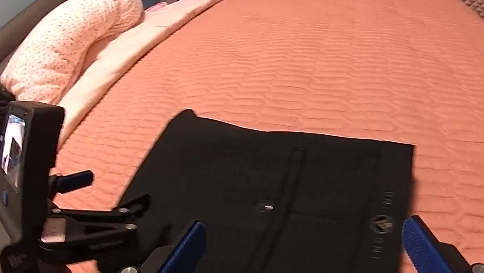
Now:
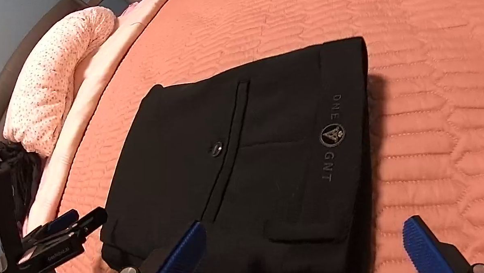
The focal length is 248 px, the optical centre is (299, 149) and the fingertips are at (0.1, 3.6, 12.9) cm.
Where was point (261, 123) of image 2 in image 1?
[313, 195]
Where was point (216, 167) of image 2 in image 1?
[263, 224]
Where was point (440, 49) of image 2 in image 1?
[461, 162]
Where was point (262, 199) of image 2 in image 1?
[312, 265]
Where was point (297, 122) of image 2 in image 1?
[349, 205]
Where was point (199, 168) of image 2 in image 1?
[243, 220]
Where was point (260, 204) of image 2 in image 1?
[309, 269]
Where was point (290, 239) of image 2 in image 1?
out of view
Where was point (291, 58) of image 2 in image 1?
[350, 144]
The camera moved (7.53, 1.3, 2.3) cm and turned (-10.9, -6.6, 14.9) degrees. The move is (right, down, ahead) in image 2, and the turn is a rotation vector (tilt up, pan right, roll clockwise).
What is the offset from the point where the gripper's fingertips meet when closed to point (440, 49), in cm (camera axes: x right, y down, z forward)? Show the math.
Same point in image 1: (461, 162)
Lens distortion: too large to triangulate
Estimated depth ~ 20.0 cm
Right of the camera ~ 13.7 cm
Down from the camera ~ -9.7 cm
Offset = (right, down, depth) - fingertips = (13.7, -9.7, 20.0) - (0.1, 3.6, 12.9) = (13.6, -13.3, 7.1) cm
If I closed now, would that point be between the fingertips? no
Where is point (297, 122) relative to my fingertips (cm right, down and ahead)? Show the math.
Same point in image 1: (349, 205)
Lens distortion: small
Without the rotation = (349, 205) rotated by (10.9, 6.6, -14.9) degrees = (385, 140)
Parallax in x = 385 - 297 = 88 px
Pixels from centre = 385 - 299 = 86 px
Depth = (focal length * move right - pixels from centre * move ahead) / parallax = (248 * 7.53 - 86 * 2.3) / 88 = (1867.44 - 197.8) / 88 = 1669.64 / 88 = 19.0 cm
Right of the camera = (x - centre x) * depth / focal length = (297 - 299) * 19.0 / 248 = -0.2 cm
Down from the camera = (y - centre y) * depth / focal length = (122 - 149) * 19.0 / 248 = -2.1 cm
Offset = (right, down, depth) - fingertips = (-0.2, -2.1, 19.0) - (0.1, 3.6, 12.9) = (-0.3, -5.7, 6.1) cm
If I closed now, would that point be between the fingertips? no
